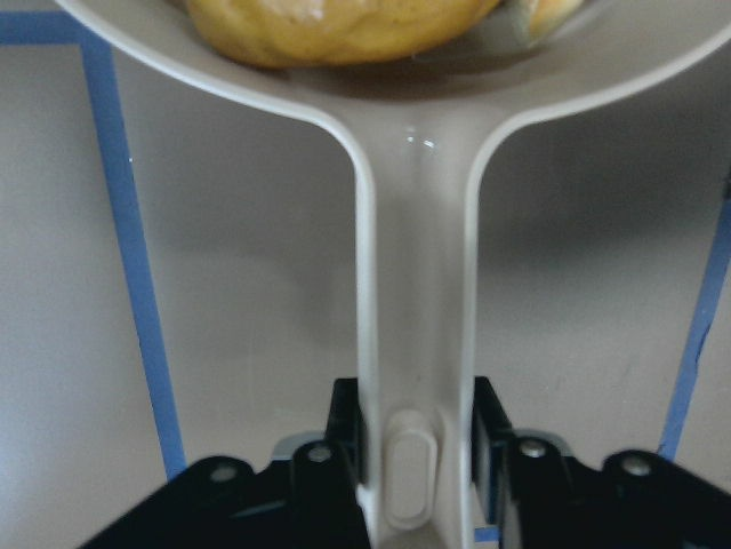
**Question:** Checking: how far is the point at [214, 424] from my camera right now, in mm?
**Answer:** That's 238 mm.

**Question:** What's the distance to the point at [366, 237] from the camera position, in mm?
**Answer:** Roughly 139 mm.

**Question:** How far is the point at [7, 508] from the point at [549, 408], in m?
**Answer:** About 0.257 m apart.

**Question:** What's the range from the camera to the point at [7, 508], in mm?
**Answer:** Estimated at 248 mm.

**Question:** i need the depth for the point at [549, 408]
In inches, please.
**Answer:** About 9.8 in from the camera.

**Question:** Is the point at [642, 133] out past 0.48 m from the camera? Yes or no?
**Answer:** no

